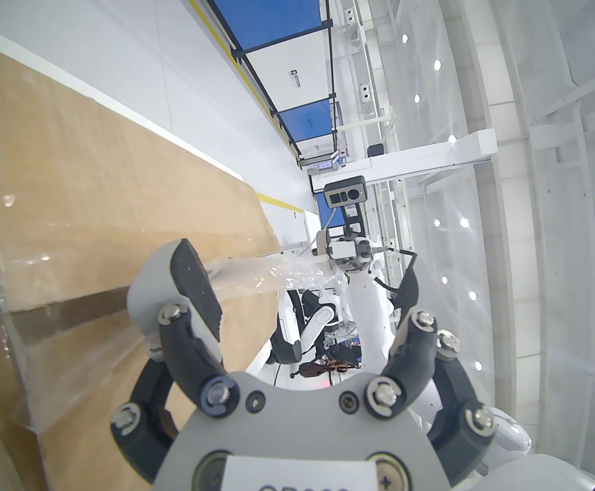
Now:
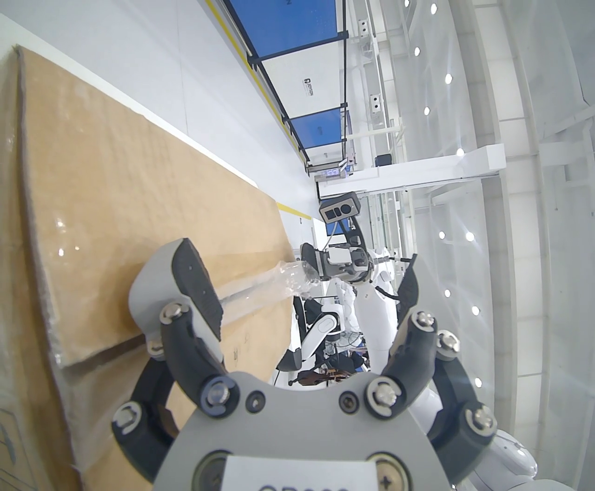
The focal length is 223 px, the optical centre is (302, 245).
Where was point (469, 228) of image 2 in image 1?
[464, 215]
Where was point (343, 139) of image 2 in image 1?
[333, 131]
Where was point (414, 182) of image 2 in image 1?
[407, 171]
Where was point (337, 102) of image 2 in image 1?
[326, 92]
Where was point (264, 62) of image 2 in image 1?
[248, 55]
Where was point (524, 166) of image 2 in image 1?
[515, 150]
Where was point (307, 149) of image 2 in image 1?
[298, 143]
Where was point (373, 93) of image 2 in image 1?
[363, 83]
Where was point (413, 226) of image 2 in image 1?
[408, 215]
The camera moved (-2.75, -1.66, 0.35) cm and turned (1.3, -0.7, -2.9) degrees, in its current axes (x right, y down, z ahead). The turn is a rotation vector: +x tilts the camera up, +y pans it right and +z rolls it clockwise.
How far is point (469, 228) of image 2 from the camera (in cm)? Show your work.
Match in image 1: (464, 215)
Lens distortion: small
Without the rotation = (464, 215) rotated by (-1.3, 0.7, 2.9) degrees = (469, 228)
Disparity in x = 469 - 469 = 0 px, too small to triangulate
Depth by eye ~ 602.3 cm
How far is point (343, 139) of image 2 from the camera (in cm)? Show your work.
Match in image 1: (333, 131)
Lens distortion: small
Without the rotation = (333, 131) rotated by (-1.3, 0.7, 2.9) degrees = (341, 139)
Disparity in x = 341 - 343 = -2 px, too small to triangulate
Depth by eye ~ 508.3 cm
